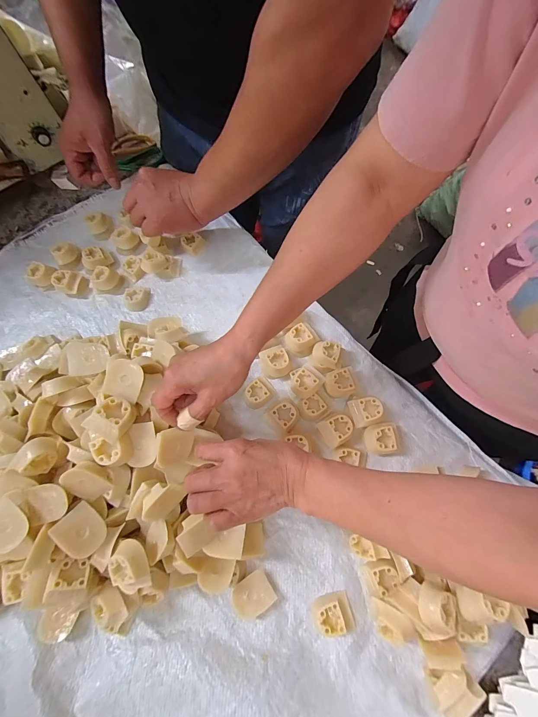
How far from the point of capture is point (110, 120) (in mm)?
470

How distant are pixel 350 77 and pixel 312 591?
534 mm

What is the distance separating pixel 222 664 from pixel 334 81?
58.9cm

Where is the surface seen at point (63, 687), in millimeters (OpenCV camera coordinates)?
(-227, 363, 335)

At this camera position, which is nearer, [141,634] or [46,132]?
[141,634]

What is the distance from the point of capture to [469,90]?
0.178 metres

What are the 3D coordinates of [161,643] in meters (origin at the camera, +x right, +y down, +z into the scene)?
(-0.124, 0.331, 0.353)

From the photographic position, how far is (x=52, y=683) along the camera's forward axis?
0.334m

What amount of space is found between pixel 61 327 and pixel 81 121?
0.308 metres

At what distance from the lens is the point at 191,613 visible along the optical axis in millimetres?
366

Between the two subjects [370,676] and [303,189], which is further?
[303,189]

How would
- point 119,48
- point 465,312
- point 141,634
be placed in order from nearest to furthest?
1. point 465,312
2. point 141,634
3. point 119,48

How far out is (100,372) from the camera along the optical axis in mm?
382

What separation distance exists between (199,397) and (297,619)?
301mm

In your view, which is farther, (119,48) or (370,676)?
(119,48)

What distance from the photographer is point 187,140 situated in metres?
0.514

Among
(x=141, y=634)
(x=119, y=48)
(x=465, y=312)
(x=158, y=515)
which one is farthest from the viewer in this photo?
(x=119, y=48)

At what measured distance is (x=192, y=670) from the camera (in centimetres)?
33.4

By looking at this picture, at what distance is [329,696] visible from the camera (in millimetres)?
326

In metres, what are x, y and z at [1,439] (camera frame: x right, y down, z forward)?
(-0.303, 0.092, 0.343)

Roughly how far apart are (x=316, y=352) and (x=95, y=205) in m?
0.510

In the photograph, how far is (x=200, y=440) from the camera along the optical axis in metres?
0.347

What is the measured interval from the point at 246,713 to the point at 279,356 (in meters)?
0.396
